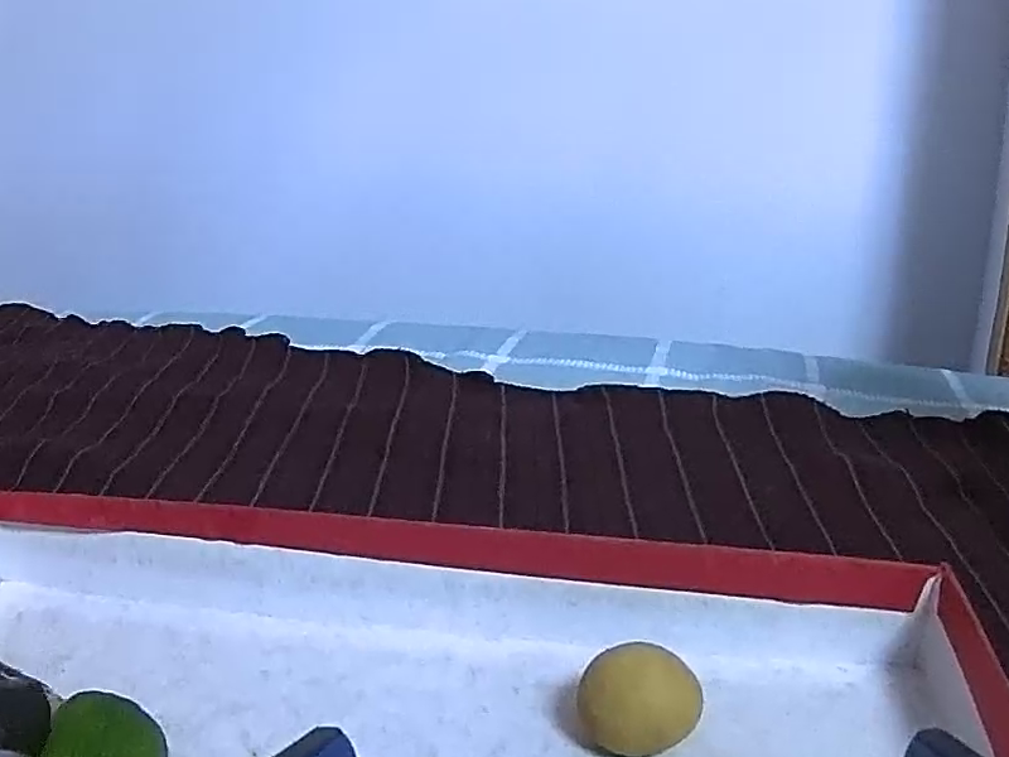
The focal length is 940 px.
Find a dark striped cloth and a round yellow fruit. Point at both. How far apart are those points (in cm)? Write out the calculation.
Dark striped cloth: at (28, 413), depth: about 42.1 cm
Round yellow fruit: at (637, 698), depth: about 22.4 cm
Offset across the image: about 33.3 cm
Depth offset = 42.1 - 22.4 = 19.7 cm
Straight-line distance = sqrt(offset across the image^2 + depth offset^2) = sqrt(33.3^2 + 19.7^2) = 38.7 cm
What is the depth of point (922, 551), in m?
0.35
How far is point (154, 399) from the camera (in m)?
0.45
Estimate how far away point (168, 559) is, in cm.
27.0
